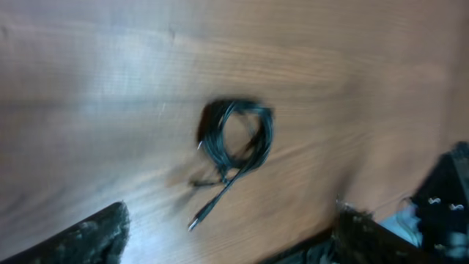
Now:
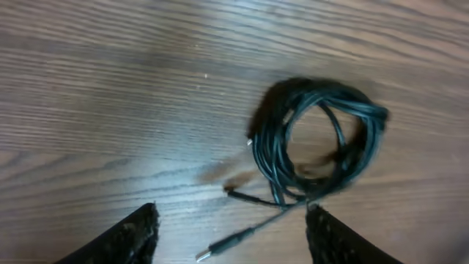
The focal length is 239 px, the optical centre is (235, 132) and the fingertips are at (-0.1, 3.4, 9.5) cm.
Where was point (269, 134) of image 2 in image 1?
[212, 135]
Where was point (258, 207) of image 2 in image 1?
[214, 191]
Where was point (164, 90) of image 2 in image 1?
[137, 121]
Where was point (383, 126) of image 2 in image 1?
[271, 119]
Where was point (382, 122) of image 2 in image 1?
[270, 117]
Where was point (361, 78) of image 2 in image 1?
[254, 92]
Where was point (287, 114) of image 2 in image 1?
[219, 121]
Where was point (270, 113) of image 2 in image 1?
[210, 122]
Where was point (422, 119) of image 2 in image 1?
[290, 111]
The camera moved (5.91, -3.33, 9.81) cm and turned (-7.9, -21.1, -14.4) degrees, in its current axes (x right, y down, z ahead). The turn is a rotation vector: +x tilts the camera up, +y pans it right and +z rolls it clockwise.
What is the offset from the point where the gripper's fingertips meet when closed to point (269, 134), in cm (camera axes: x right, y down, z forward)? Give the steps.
Match in image 1: (212, 135)
Lens distortion: small
With the camera's turn undone = (212, 135) rotated by (7.9, 21.1, 14.4) degrees = (305, 107)
Disparity in x = 305 − 269 = 36 px
Pixels from centre = 305 − 235 = 70 px
Depth = (focal length × move right − pixels from centre × move ahead) ÷ disparity = (239 × 5.91 − 70 × 9.81) ÷ 36 = (1412.49 − 686.7) ÷ 36 = 725.79 ÷ 36 = 20.2 cm
Right of the camera = (x − centre x) × depth ÷ focal length = (269 − 235) × 20.2 ÷ 239 = 2.9 cm
Down from the camera = (y − centre y) × depth ÷ focal length = (134 − 132) × 20.2 ÷ 239 = 0.2 cm
From the fingertips = (right, down, depth) − fingertips = (2.9, 0.2, 20.2) − (-0.1, 3.4, 9.5) = (3.0, -3.2, 10.7) cm
Would closing now pinch that exact spot? no
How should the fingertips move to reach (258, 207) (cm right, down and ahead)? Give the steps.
Match in image 1: (214, 191)
Lens distortion: small
With the camera's turn undone = (214, 191) rotated by (7.9, 21.1, 14.4) degrees = (292, 162)
Disparity in y = 162 − 207 = -45 px
Pixels from centre = 162 − 132 = 30 px
Depth = (focal length × move down − pixels from centre × move ahead) ÷ disparity = (239 × (-3.33) − 30 × 9.81) ÷ (-45) = (-795.87 − 294.3) ÷ (-45) = -1090.17 ÷ (-45) = 24.2 cm
Right of the camera = (x − centre x) × depth ÷ focal length = (258 − 235) × 24.2 ÷ 239 = 2.3 cm
Down from the camera = (y − centre y) × depth ÷ focal length = (207 − 132) × 24.2 ÷ 239 = 7.6 cm
From the fingertips = (right, down, depth) − fingertips = (2.3, 7.6, 24.2) − (-0.1, 3.4, 9.5) = (2.4, 4.2, 14.7) cm
Would closing now pinch that exact spot? no
